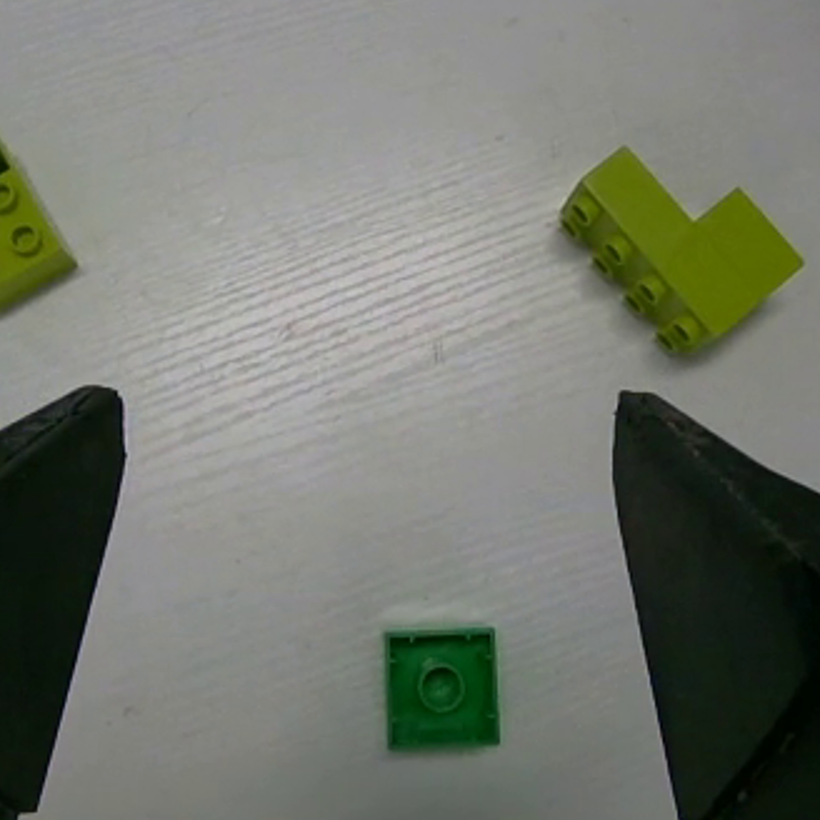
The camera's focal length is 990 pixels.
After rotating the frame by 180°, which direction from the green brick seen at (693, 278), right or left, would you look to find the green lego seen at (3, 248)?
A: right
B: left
A: right
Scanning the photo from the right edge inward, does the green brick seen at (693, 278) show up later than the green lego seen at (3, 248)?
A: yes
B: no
B: no
